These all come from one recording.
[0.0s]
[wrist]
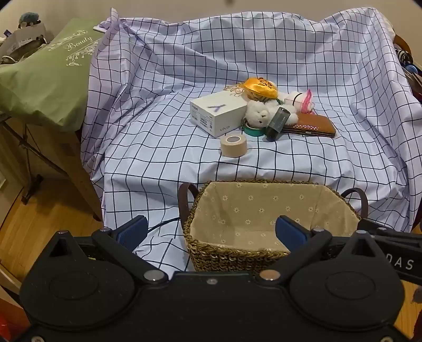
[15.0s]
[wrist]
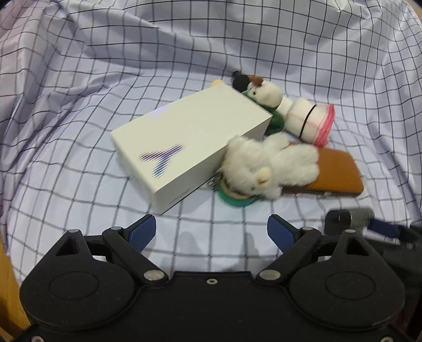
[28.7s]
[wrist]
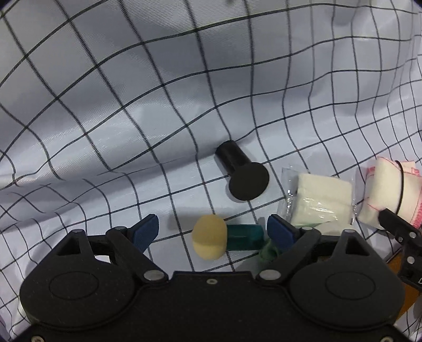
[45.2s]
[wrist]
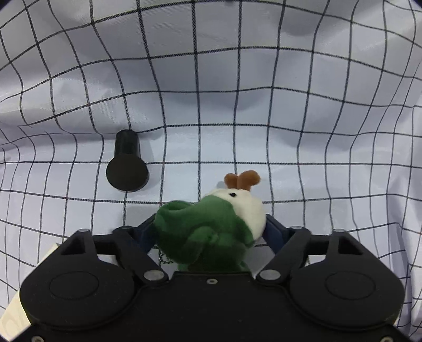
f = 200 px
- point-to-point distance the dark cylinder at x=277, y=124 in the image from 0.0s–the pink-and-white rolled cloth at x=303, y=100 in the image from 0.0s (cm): 15
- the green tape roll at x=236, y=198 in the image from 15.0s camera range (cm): 21
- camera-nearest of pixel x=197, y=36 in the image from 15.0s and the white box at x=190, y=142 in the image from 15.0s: white box at x=190, y=142 in the image from 15.0s
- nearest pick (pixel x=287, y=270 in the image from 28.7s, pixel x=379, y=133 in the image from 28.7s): pixel x=287, y=270 in the image from 28.7s
